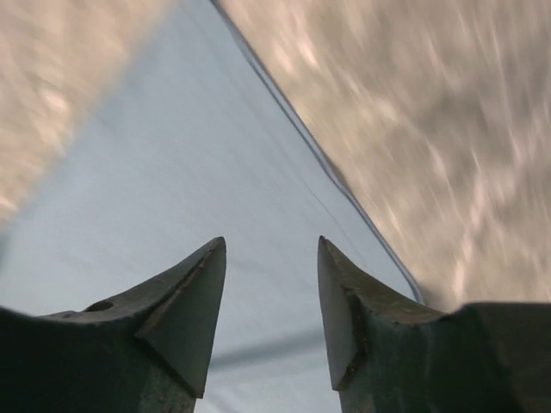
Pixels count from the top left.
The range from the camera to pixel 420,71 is 18.8 cm.
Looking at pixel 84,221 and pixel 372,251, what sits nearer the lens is pixel 372,251.
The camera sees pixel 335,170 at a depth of 22.1 cm.
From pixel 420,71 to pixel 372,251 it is 11.6 cm.
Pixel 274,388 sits 30.1 cm from the camera.
